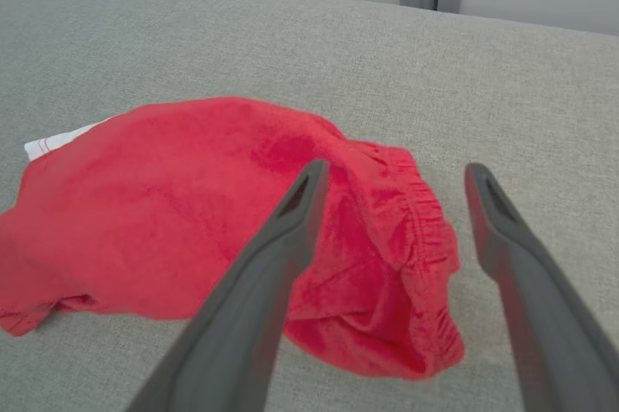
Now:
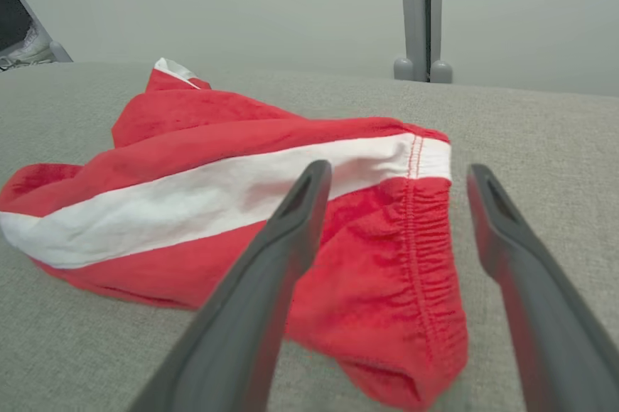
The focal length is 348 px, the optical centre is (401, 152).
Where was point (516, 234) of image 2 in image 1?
on the gripper
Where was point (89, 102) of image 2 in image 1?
[55, 53]
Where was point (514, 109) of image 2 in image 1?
[544, 73]
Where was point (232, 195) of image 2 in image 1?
hidden
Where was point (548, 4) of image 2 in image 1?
out of view
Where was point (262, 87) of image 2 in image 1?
[251, 31]
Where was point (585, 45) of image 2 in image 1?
out of view
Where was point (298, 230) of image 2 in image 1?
on the gripper
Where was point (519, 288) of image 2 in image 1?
on the gripper
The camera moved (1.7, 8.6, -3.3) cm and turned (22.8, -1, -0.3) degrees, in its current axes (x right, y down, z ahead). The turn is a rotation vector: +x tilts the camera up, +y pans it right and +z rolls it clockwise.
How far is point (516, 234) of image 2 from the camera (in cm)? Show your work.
Match in image 1: it moves with the camera, so can't triangulate
Estimated depth ≈ 7.9 cm
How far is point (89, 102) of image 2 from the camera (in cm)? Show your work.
Match in image 1: (55, 53)
Lens distortion: too large to triangulate
Estimated depth ≈ 35.6 cm
